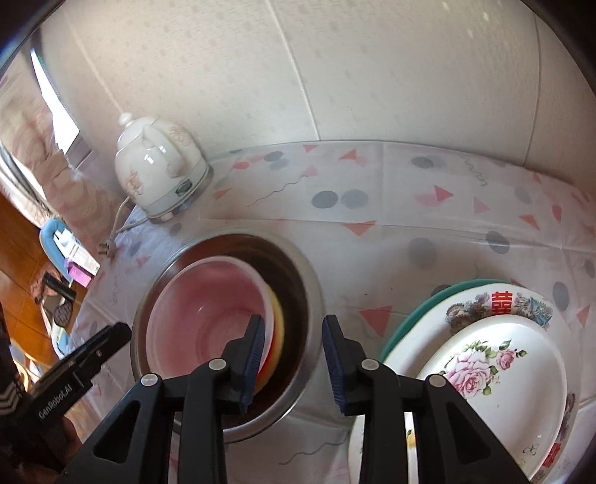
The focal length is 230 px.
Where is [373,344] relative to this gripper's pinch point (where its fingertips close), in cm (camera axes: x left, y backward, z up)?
(-5.9, -2.8, -2.7)

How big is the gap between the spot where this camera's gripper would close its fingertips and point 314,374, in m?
0.060

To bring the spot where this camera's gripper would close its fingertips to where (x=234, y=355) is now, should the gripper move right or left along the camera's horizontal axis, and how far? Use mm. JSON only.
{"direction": "left", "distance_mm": 24}

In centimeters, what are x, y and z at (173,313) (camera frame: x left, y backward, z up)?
(10.1, -17.1, -4.5)

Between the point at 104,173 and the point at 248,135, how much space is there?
1.793 ft

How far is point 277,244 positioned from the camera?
159 mm

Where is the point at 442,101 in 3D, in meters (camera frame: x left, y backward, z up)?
(-0.211, -0.214, 0.225)

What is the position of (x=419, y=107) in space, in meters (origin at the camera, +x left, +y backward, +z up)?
(-0.181, -0.239, 0.219)

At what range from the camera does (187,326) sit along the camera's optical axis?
17.2 cm

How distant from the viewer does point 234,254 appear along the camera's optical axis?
17.1cm

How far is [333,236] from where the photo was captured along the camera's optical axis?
22.3 centimetres

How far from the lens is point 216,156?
411 millimetres

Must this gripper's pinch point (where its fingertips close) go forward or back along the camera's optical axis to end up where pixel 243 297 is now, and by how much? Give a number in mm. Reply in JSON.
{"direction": "forward", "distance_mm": 32}

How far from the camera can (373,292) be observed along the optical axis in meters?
0.180

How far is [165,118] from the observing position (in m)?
0.340

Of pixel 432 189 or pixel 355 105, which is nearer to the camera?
pixel 432 189

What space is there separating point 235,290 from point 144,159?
10.36 inches

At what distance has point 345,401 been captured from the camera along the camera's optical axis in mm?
65

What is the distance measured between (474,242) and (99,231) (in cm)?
71.2

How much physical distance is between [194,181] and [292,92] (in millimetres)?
210

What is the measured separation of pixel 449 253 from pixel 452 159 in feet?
0.540

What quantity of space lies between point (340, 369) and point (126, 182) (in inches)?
14.97

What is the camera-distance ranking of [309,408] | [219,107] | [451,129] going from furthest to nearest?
[219,107]
[451,129]
[309,408]

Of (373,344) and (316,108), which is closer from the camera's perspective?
(373,344)

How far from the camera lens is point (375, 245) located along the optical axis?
20.3 cm

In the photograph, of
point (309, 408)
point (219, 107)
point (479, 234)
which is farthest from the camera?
point (219, 107)
